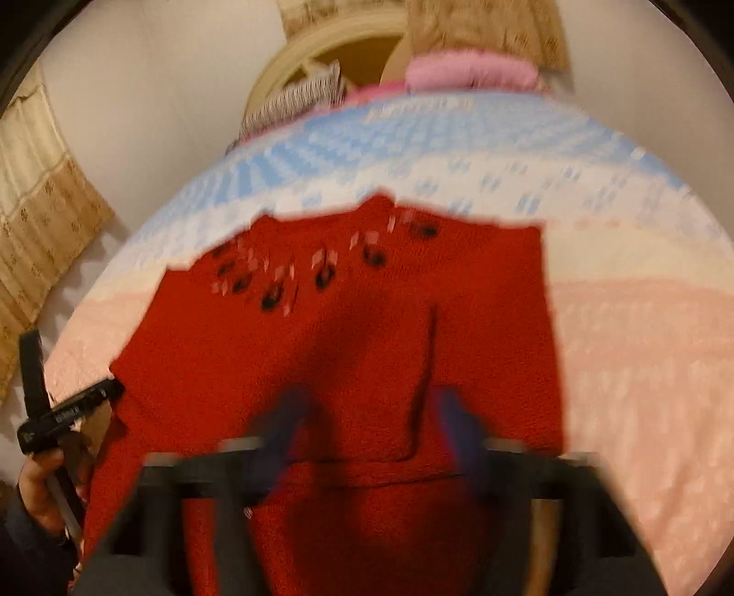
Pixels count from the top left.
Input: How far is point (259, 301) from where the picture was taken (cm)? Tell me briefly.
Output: The depth of point (259, 301) is 21.6 cm.
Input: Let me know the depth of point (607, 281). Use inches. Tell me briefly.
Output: The camera is separated from point (607, 281) by 5.7 in.
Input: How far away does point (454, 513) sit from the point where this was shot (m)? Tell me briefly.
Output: Point (454, 513) appears at a camera distance of 0.093 m.
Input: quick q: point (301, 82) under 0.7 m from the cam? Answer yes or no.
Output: No.
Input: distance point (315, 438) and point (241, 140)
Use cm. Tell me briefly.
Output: The actual distance between point (315, 438) and point (241, 140) is close to 165.3 cm.
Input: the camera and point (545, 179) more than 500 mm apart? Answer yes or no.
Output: No.
